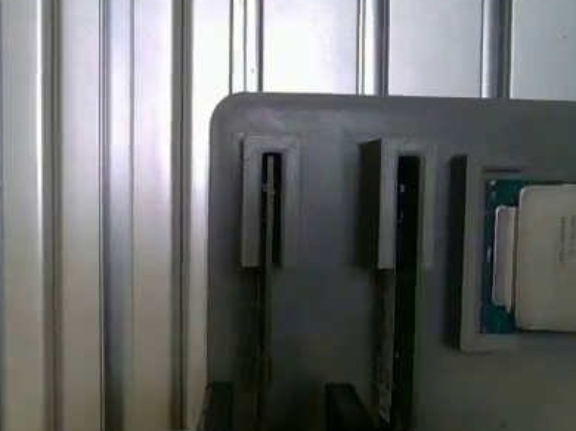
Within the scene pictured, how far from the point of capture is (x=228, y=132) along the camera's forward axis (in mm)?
174

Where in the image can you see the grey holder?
(325,304)

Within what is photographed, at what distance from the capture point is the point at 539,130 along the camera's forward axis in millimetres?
186

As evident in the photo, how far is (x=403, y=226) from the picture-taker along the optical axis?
162mm

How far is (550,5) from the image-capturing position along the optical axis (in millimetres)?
191

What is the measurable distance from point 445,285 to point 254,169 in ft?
0.231

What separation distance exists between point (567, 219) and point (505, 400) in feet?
0.196

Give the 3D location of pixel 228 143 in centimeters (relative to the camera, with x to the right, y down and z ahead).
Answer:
(-1.8, -2.1, 17.4)

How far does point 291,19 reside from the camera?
0.180 metres

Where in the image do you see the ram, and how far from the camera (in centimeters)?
[269, 288], 16.1 centimeters

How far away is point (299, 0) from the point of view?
0.592ft

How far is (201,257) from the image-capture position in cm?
17.8

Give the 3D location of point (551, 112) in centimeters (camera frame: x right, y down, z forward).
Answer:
(8.1, -3.2, 18.6)

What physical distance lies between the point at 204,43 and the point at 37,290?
0.299 feet

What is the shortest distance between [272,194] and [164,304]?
0.053m

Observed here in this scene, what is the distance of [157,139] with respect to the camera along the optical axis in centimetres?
17.6
